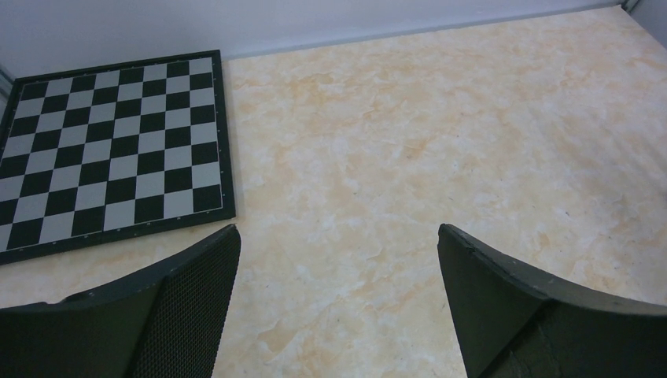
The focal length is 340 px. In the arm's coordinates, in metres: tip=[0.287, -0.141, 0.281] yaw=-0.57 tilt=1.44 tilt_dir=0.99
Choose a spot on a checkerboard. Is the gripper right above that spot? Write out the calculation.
Checkerboard: pixel (116, 168)
Going straight down, the gripper lands at: (333, 337)
Error right in the picture ≈ -0.290 m
Error up in the picture ≈ 0.201 m
Picture right, in the arm's axes = (cos(yaw), sin(yaw)) = (cos(-0.57), sin(-0.57)) = (0.842, -0.540)
Picture up, in the arm's axes = (-sin(yaw), cos(yaw)) = (0.540, 0.842)
Move = error right × picture right + error up × picture up = -0.290 × (0.842, -0.540) + 0.201 × (0.540, 0.842) = (-0.136, 0.326) m
Target = tip + move = (0.287, -0.141) + (-0.136, 0.326) = (0.151, 0.185) m
Distance to move = √((-0.136)² + 0.326²) = 0.353 m
Lined up (within 0.02 m)? 0.353 ≥ 0.02, so no
